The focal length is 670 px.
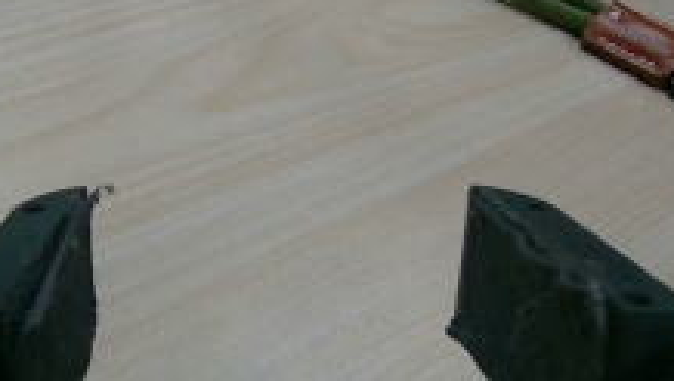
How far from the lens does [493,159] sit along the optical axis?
206 millimetres

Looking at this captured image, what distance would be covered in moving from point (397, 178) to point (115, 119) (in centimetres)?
8.0

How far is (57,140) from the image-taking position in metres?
0.170

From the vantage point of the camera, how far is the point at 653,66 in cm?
25.1

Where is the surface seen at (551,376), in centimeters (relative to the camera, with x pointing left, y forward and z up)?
(-2.4, 8.1, -2.1)

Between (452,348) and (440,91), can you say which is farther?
(440,91)

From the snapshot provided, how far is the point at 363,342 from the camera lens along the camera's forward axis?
0.149m

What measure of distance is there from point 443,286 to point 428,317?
0.035 feet

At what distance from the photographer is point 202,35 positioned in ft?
0.718

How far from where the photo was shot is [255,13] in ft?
0.774

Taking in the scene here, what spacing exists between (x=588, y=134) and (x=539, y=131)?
0.017 meters

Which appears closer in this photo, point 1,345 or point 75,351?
point 1,345

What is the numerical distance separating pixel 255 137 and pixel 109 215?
0.163 feet

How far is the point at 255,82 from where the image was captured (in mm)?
208

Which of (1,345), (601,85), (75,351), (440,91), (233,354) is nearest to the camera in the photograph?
(1,345)

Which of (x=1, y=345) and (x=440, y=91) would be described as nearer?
(x=1, y=345)

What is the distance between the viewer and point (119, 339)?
0.440 ft

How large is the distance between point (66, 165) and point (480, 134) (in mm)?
122

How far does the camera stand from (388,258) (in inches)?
6.63

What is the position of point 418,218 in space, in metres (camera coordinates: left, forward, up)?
(-0.020, 0.181, -0.007)

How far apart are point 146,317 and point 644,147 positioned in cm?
16.6

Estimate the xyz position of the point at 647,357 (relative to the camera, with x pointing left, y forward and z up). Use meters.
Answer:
(-0.030, 0.073, -0.017)

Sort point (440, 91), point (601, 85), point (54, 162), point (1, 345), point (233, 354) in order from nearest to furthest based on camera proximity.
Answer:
point (1, 345) < point (233, 354) < point (54, 162) < point (440, 91) < point (601, 85)
